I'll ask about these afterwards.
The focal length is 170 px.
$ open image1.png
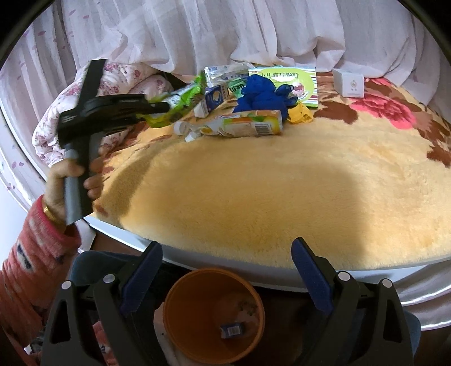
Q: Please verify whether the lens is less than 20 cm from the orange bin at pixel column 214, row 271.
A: Nope
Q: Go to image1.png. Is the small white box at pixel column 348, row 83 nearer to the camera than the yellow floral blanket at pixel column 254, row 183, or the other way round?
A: The yellow floral blanket
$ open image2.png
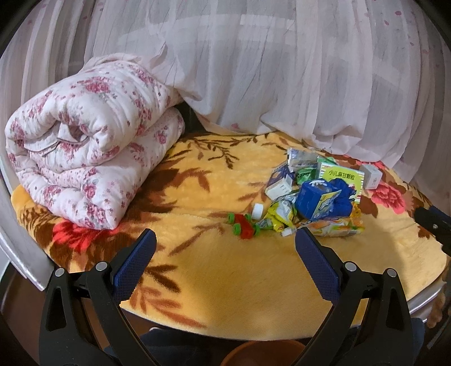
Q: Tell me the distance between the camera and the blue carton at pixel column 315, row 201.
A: 26.1 cm
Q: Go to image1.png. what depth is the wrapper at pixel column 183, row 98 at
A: 24.3 cm
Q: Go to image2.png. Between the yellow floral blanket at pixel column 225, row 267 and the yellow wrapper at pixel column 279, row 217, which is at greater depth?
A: The yellow wrapper
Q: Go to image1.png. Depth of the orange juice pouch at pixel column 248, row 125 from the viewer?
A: 22.9 cm
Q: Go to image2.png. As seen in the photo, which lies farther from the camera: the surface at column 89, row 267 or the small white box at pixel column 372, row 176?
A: The small white box at pixel column 372, row 176
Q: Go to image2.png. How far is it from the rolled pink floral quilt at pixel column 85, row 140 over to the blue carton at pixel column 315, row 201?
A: 43.0 cm
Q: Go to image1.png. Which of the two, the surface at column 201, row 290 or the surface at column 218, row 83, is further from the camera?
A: The surface at column 201, row 290
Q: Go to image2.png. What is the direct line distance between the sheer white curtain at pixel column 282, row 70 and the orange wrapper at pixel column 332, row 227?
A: 52.5 cm
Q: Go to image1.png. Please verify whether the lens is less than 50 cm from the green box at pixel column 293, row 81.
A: Yep
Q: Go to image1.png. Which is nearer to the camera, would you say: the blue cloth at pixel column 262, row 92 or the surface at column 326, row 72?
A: The blue cloth at pixel column 262, row 92
